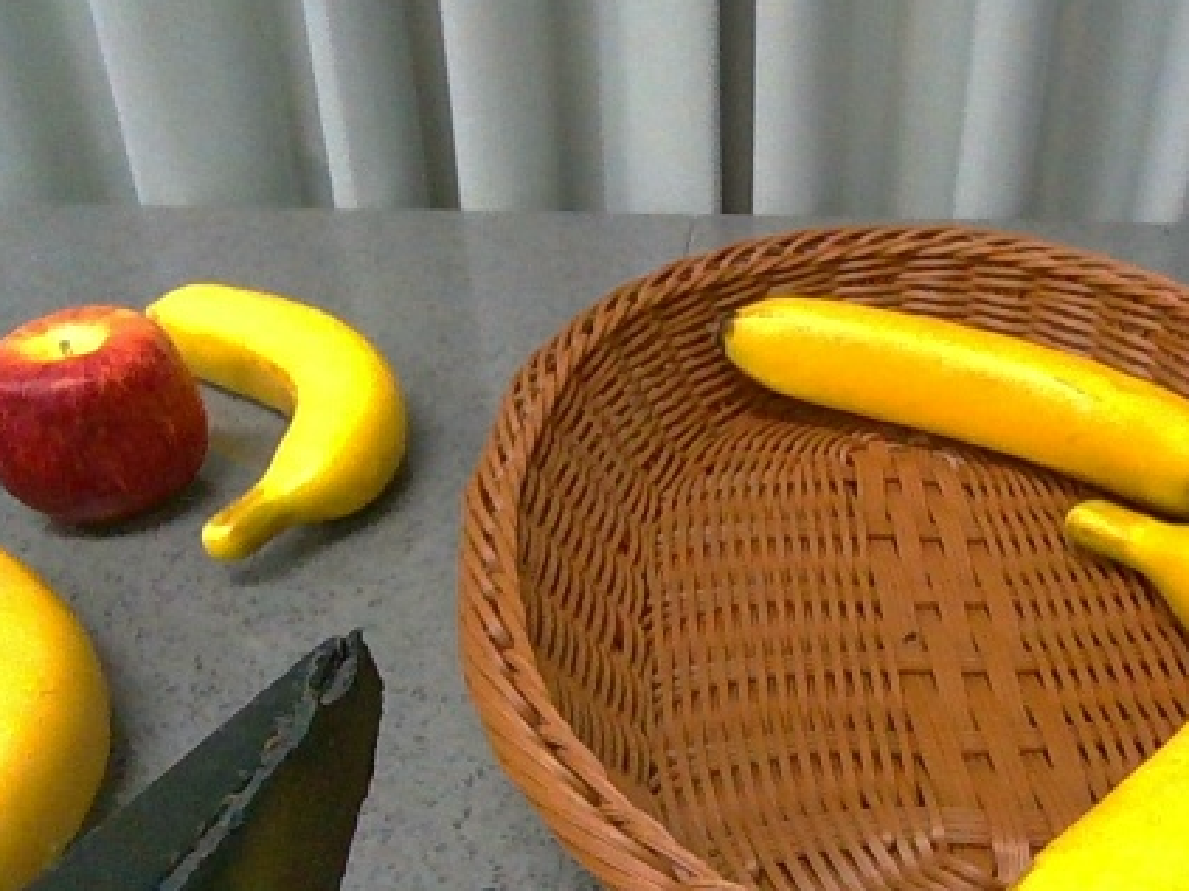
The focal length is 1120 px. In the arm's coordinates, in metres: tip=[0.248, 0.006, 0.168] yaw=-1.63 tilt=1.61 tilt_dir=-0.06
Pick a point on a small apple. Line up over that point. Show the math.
Small apple: at (91, 414)
Where the gripper would land: below the picture
Offset right in the picture ≈ -0.205 m
Offset up in the picture ≈ 0.232 m
Picture right, in the arm's axes = (cos(yaw), sin(yaw)) = (cos(-1.63), sin(-1.63)) = (-0.059, -0.998)
Picture up, in the arm's axes = (-sin(yaw), cos(yaw)) = (0.998, -0.059)
Move = offset right × picture right + offset up × picture up = -0.205 × (-0.059, -0.998) + 0.232 × (0.998, -0.059) = (0.244, 0.191) m
New position = tip + move = (0.248, 0.006) + (0.244, 0.191) = (0.492, 0.197) m
Distance to move = √(0.244² + 0.191²) = 0.310 m
Already lined up (within 0.02 m)? 0.310 ≥ 0.02, so no
